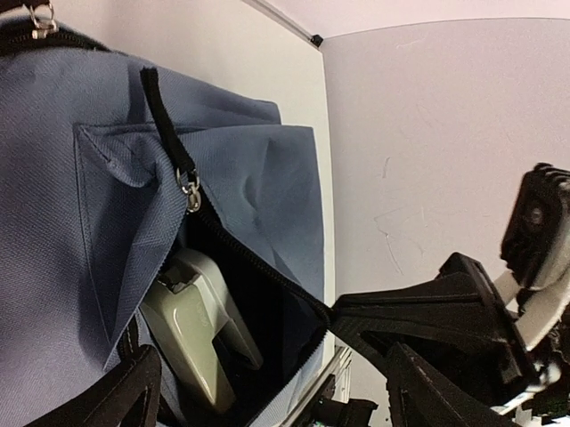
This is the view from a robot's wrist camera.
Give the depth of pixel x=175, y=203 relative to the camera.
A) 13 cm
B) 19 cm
A
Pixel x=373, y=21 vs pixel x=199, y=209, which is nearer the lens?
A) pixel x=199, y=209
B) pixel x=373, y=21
A
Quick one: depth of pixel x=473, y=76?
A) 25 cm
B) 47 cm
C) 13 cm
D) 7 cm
B
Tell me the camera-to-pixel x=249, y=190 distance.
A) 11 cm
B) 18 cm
B
